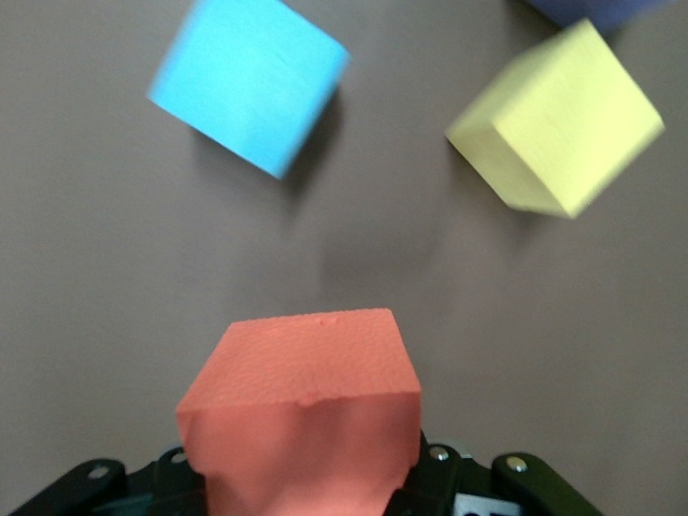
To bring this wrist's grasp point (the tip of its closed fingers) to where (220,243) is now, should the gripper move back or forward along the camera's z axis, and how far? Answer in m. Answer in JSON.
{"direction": "forward", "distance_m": 0.075}

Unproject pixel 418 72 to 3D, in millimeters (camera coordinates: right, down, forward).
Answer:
(40, -104, 231)

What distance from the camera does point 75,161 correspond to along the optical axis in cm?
22.1

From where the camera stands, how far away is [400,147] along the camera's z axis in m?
0.24

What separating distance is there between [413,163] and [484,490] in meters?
0.18

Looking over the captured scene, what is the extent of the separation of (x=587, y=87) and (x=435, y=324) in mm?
152

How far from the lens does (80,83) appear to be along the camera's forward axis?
0.21 m

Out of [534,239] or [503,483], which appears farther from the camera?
[534,239]

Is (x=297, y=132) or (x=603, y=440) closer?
(x=297, y=132)

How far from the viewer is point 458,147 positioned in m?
0.24

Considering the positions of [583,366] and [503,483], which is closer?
[503,483]

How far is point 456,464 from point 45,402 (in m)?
0.25

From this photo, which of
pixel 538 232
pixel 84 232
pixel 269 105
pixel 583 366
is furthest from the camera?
pixel 583 366

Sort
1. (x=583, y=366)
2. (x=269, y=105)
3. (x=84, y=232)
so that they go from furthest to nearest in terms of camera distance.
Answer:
(x=583, y=366) > (x=84, y=232) > (x=269, y=105)

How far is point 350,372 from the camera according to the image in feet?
0.36

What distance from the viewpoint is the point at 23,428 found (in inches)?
9.72

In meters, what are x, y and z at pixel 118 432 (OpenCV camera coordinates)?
(-0.141, 0.107, 0.255)

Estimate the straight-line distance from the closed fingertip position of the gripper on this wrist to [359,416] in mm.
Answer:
70

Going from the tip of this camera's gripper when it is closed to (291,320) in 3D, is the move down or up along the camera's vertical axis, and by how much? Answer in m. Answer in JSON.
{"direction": "up", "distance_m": 0.038}

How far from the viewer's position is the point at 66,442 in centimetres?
25.2

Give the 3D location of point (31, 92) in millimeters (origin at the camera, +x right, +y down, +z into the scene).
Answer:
(-161, -86, 211)

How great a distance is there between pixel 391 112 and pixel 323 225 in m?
0.07

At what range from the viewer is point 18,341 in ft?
0.78

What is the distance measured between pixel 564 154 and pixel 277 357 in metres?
0.15

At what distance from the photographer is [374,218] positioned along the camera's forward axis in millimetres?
245

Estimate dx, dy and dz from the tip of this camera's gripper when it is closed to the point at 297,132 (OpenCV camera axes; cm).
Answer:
(-1.0, -11.3, 1.0)

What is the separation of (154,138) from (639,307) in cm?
32.2
